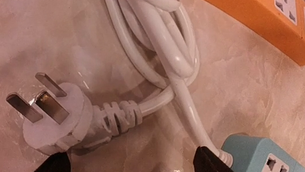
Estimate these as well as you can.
the teal power strip at 267,168 lateral side relative to the gripper: right
in-hand camera vertical offset from the gripper axis to the teal power strip at 267,168 (centimetres): 1.6 down
